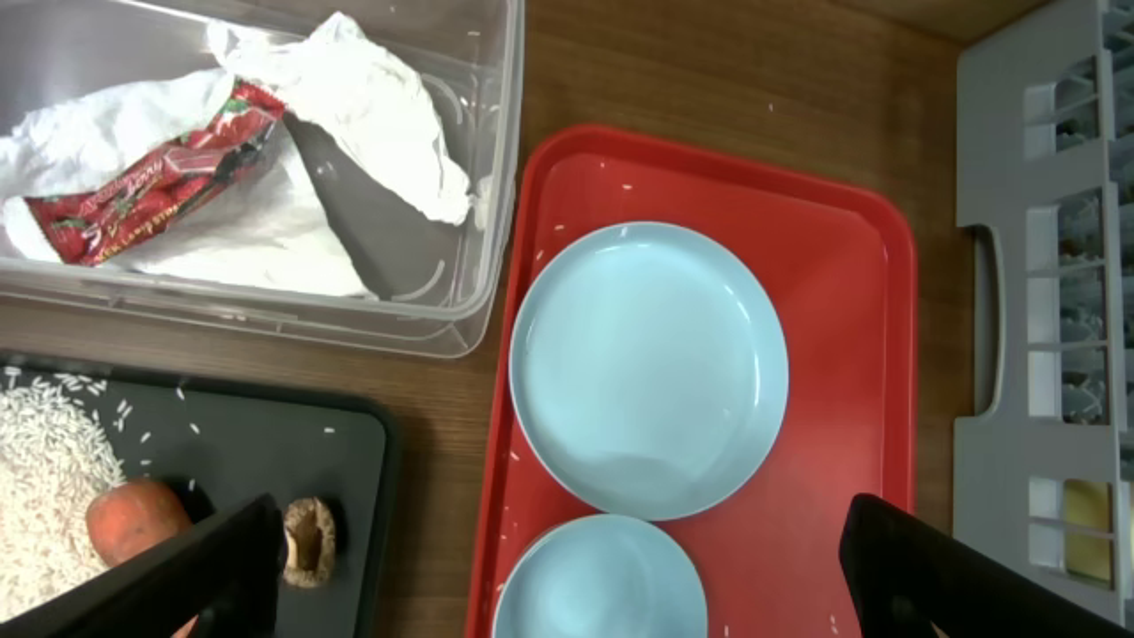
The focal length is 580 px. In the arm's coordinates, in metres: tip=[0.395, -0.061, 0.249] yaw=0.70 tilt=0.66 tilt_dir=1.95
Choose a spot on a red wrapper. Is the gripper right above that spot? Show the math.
Red wrapper: pixel (153, 178)
Spot straight below the gripper: (462, 444)
Error right in the image ≈ -0.160 m
Error up in the image ≈ 0.132 m
Image right, in the arm's axes = (cos(yaw), sin(yaw)) = (cos(0.70), sin(0.70)) = (0.765, 0.644)
Image up, in the arm's axes = (-sin(yaw), cos(yaw)) = (-0.644, 0.765)
Move = error right · image right + error up · image up = -0.160 · (0.765, 0.644) + 0.132 · (-0.644, 0.765) = (-0.207, -0.002) m
Goal = tip + move = (0.395, -0.061) + (-0.207, -0.002) = (0.188, -0.063) m
Length of the move = √((-0.207)² + (-0.002)²) = 0.207 m
Lined up (within 0.02 m)? 0.207 ≥ 0.02, so no
